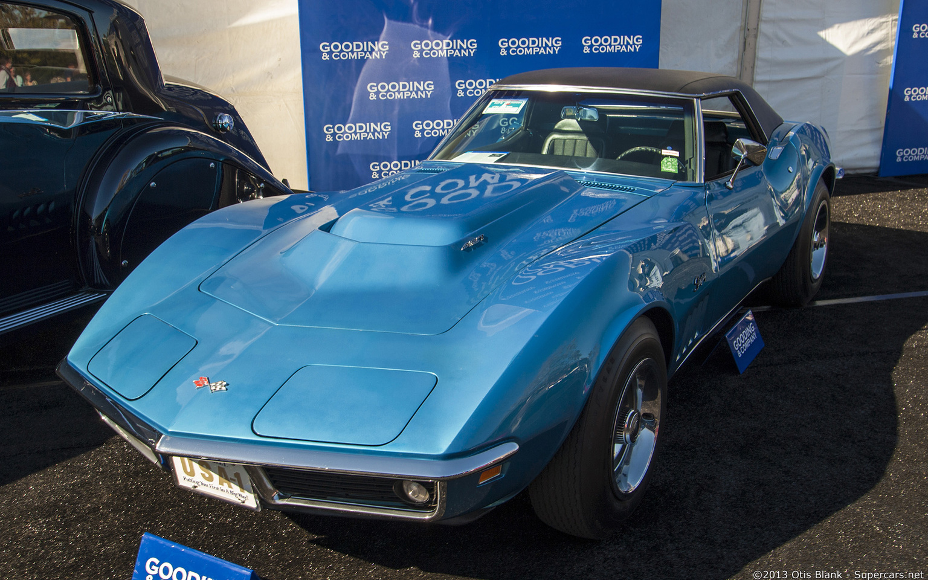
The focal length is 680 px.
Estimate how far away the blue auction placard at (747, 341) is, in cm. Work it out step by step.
Endpoints: (748, 310), (741, 373)
Real size: about 30.4 cm
Size in the image = sqrt((748 - 741)^2 + (373 - 310)^2) = 63 px
Depth = focal length * real size / size in the image = 680 * 30.4 / 63 = 328.1 cm
